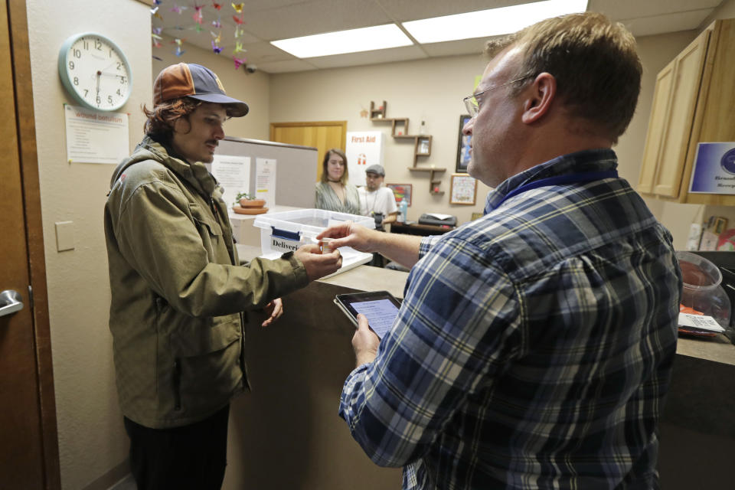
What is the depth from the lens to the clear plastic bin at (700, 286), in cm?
97.7
